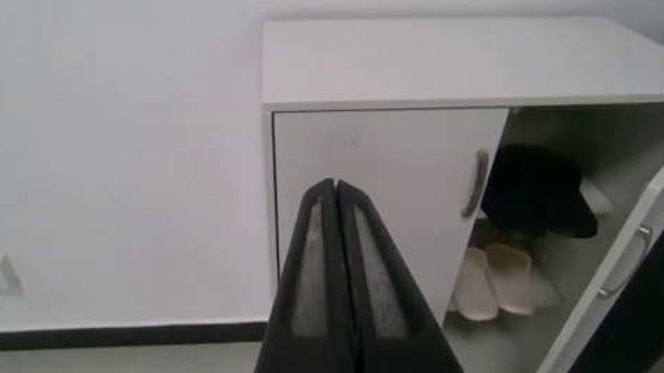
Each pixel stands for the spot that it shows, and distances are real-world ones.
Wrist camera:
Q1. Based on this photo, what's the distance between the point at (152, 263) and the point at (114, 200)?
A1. 16.1 cm

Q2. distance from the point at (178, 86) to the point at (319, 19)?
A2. 22.4 cm

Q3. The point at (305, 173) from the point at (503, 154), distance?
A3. 36.3 cm

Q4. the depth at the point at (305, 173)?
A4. 46.4 cm

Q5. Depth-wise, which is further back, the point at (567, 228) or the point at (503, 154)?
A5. The point at (503, 154)

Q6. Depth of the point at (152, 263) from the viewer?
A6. 86.5 cm

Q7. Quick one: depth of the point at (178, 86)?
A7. 67.1 cm

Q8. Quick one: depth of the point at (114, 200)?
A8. 76.9 cm

